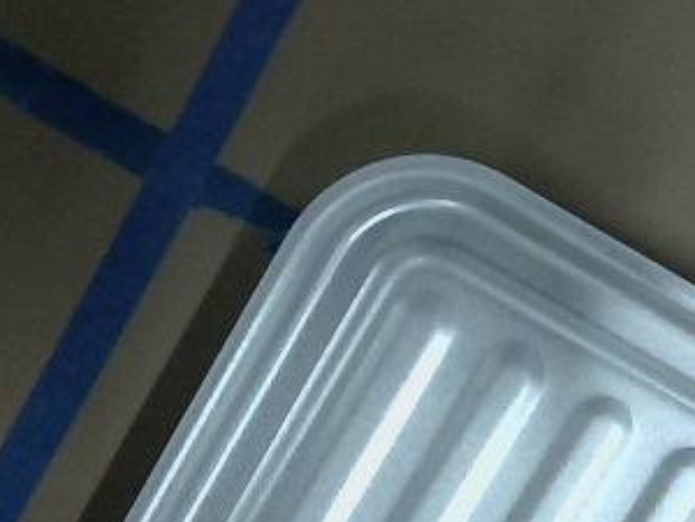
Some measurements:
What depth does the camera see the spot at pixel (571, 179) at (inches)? 8.0
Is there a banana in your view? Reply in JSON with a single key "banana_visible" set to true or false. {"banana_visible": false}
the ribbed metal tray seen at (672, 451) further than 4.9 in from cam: Yes.
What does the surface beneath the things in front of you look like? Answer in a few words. A plain, dull brownish surface
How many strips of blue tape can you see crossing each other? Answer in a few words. Two strips
